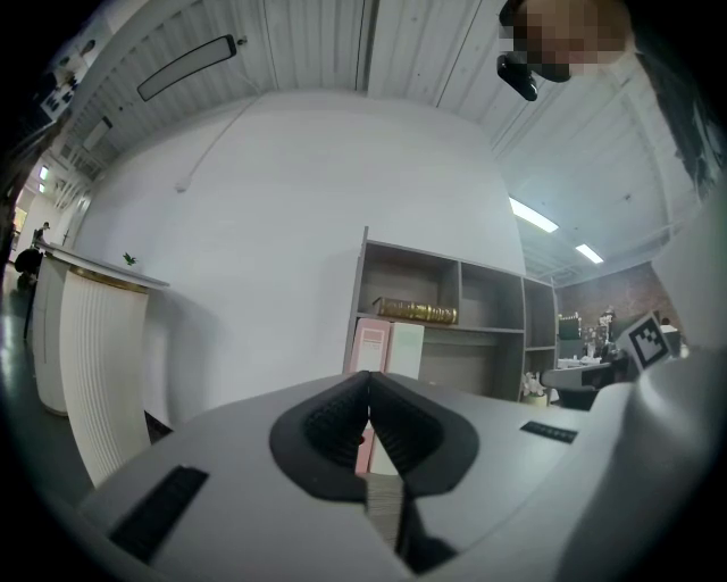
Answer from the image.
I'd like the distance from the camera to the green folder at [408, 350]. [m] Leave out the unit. 0.306
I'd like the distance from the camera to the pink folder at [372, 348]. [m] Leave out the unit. 0.306
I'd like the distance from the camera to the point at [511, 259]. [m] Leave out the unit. 0.723
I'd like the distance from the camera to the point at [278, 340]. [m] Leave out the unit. 0.536
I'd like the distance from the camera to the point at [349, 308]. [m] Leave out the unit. 0.585
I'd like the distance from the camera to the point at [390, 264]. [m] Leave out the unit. 0.617
